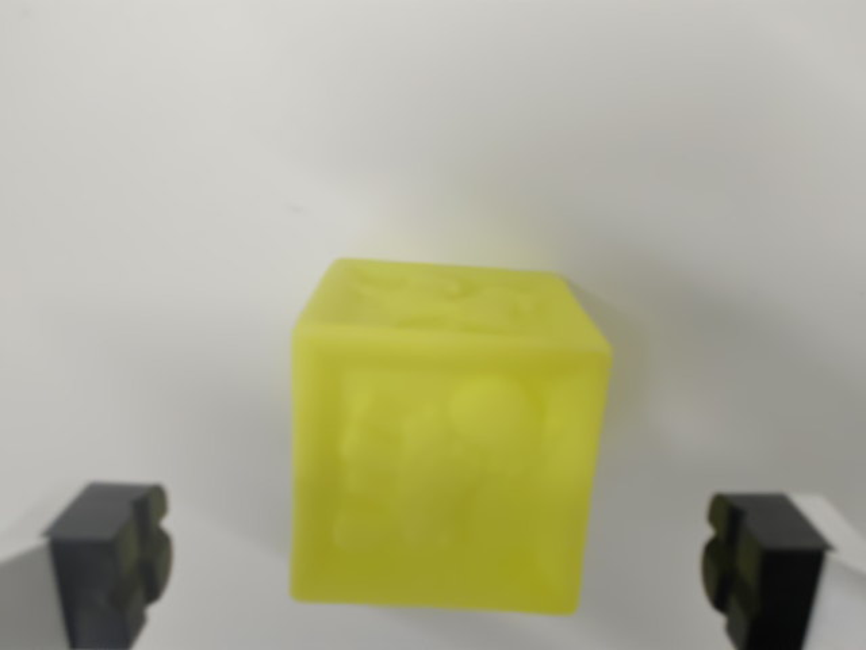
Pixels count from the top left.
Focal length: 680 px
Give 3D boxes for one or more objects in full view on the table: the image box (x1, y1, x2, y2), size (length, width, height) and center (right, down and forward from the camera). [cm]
1. yellow cube block: [291, 260, 610, 613]; [5.5, 5.3, 5.2]; [0.2, 1.9, 14.6] cm

